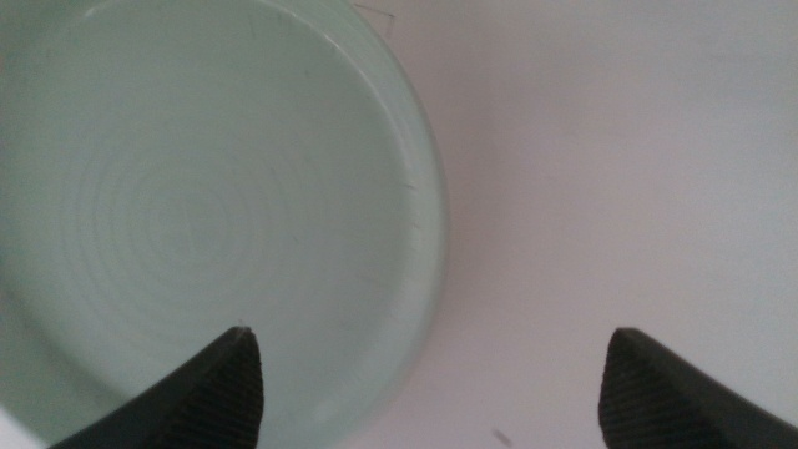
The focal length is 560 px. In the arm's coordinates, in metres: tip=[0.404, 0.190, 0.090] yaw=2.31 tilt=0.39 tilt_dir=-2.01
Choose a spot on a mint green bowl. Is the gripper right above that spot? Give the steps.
Mint green bowl: at (222, 185)
Going straight down, the gripper lands at: (450, 322)
Error right in the picture ≈ -0.079 m
Error up in the picture ≈ 0.048 m
Picture right, in the arm's axes = (cos(yaw), sin(yaw)) = (cos(2.31), sin(2.31)) = (-0.674, 0.739)
Picture up, in the arm's axes = (-sin(yaw), cos(yaw)) = (-0.739, -0.674)
Move = error right × picture right + error up × picture up = -0.079 × (-0.674, 0.739) + 0.048 × (-0.739, -0.674) = (0.018, -0.091) m
New position = tip + move = (0.404, 0.190) + (0.018, -0.091) = (0.422, 0.099) m
Length of the move = √(0.018² + (-0.091)²) = 0.093 m
Lined up (within 0.02 m)? 0.093 ≥ 0.02, so no
